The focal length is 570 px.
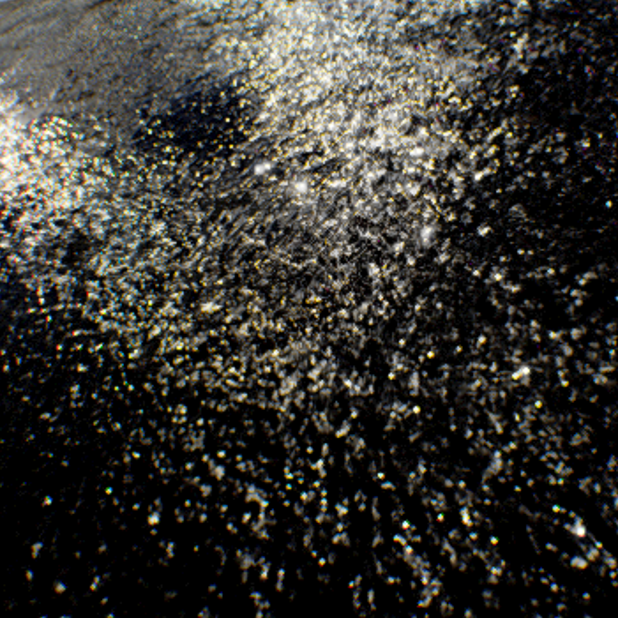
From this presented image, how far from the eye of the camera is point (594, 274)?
27.7 inches

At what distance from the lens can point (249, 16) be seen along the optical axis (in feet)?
7.00

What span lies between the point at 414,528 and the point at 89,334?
753 mm

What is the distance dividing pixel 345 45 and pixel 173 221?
74 centimetres

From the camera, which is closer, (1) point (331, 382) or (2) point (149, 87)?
(1) point (331, 382)

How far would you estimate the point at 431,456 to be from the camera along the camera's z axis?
66cm

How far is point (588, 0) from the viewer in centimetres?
115

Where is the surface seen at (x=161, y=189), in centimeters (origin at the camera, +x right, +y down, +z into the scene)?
(-36, -30, 142)

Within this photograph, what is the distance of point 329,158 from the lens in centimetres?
118

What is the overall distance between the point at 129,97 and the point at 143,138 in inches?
17.5

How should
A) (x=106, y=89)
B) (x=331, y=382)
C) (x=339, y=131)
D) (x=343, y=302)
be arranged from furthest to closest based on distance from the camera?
(x=106, y=89), (x=339, y=131), (x=343, y=302), (x=331, y=382)

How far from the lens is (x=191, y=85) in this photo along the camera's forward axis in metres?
1.86

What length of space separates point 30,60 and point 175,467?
3.29 metres

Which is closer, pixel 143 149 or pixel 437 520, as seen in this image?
pixel 437 520

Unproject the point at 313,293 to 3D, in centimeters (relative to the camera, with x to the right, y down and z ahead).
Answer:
(1, -3, 92)

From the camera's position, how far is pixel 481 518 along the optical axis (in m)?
0.59

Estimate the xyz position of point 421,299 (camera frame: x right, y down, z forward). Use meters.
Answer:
(0.16, -0.02, 0.81)

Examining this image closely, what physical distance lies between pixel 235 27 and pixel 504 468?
2022mm

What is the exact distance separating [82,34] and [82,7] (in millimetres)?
921

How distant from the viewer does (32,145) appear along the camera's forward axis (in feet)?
6.94

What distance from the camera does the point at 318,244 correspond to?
3.28 ft

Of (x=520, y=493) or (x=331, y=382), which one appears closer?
(x=520, y=493)

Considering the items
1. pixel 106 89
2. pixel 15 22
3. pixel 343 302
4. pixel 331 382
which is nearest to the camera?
pixel 331 382
